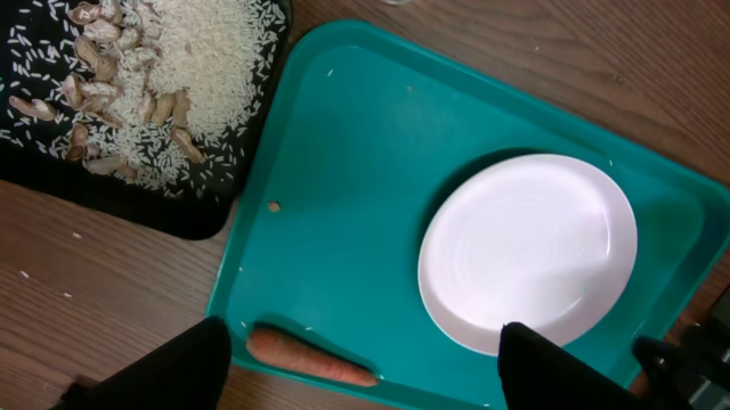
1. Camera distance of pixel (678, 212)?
~33.2 cm
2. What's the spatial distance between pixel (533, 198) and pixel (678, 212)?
~14.2 cm
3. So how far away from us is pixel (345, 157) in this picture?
~29.4 cm
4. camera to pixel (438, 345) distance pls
~35.3 cm
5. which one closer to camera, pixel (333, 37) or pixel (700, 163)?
Pixel (333, 37)
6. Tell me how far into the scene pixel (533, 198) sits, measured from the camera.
~31.4 cm
